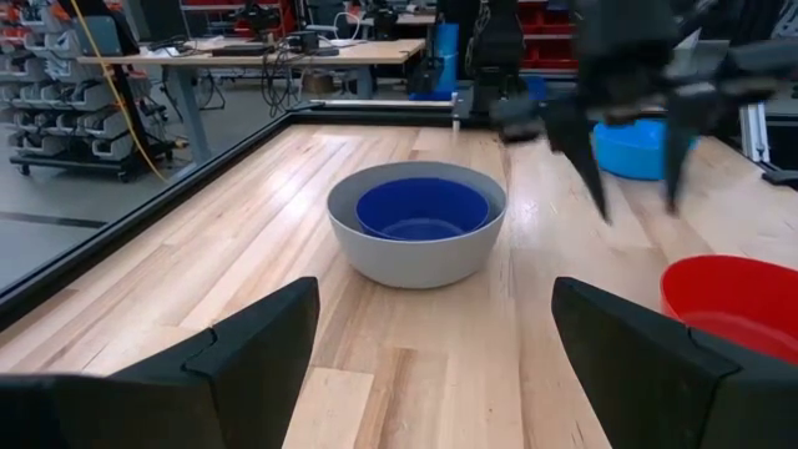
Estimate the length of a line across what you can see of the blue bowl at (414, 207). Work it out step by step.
Actual size ≈ 12.1 cm
Edges: (357, 209), (489, 209)
Size in pixels = 489 - 357 = 132 px
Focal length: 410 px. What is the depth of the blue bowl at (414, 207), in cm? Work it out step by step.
Distance from the camera = focal length × actual size / size in pixels = 410 × 12.1 / 132 = 37.6 cm
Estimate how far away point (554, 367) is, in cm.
27.0
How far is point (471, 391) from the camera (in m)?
0.256
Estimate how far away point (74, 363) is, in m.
0.278
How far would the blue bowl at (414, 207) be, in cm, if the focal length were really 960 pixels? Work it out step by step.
Distance from the camera = focal length × actual size / size in pixels = 960 × 12.1 / 132 = 88.0 cm
